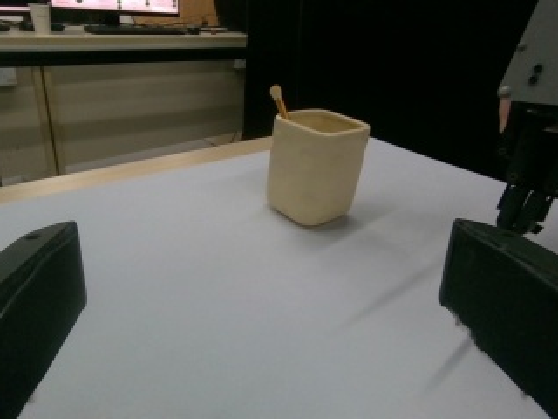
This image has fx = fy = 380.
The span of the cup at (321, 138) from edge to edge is 4 in.
